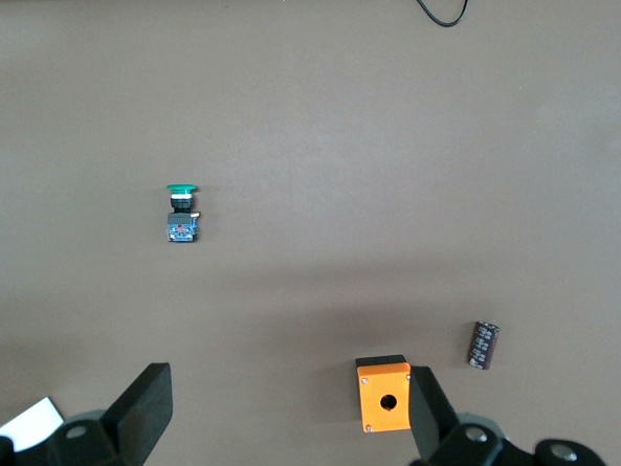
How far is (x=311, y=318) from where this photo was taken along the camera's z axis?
590 millimetres

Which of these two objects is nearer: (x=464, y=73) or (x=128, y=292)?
(x=464, y=73)

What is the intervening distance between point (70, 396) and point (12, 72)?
47.3 centimetres

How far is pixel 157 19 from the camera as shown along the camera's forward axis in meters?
0.561

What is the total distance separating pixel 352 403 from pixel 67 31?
0.668 m

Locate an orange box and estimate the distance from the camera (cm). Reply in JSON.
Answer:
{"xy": [385, 395], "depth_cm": 53.8}

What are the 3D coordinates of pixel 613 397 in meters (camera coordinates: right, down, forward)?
(0.451, 0.245, 0.589)

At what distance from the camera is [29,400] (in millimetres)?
609

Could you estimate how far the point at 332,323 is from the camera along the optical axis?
59.0 cm

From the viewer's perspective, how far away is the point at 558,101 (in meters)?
0.556

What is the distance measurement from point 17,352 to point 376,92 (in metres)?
0.644

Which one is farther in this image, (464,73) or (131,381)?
(131,381)

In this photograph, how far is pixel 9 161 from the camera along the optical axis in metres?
0.583

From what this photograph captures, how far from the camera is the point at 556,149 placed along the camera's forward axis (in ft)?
1.843

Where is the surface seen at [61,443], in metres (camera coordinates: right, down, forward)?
(-0.063, 0.053, 0.104)

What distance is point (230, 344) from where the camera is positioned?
1.954 ft

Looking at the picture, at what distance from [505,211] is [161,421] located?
549 millimetres
